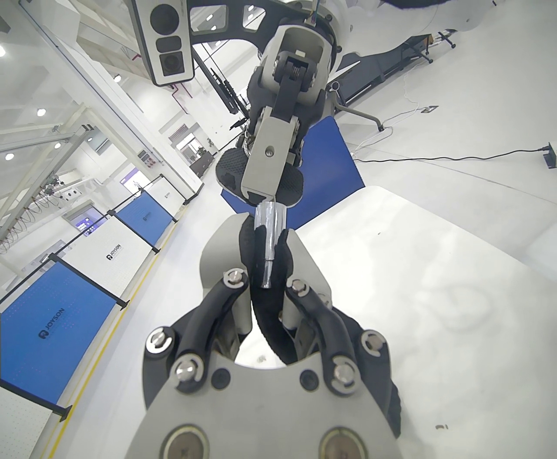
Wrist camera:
I need to know which of the spot at pixel (454,45) and the spot at pixel (55,81) is farther from the camera.
the spot at pixel (55,81)
How far back from the lens is the spot at pixel (484,260)? Roughly is fine.
0.3 m
How far back from the lens is the spot at pixel (140,415)? Roughly is fine.
1.3 m
Say whether the spot at pixel (56,208) sits closer to the lens than the spot at pixel (332,276) does. Reply YES or NO.
NO
Distance between the spot at pixel (332,276) and the spot at pixel (56,208) please
Roughly is fine.
6.4 m
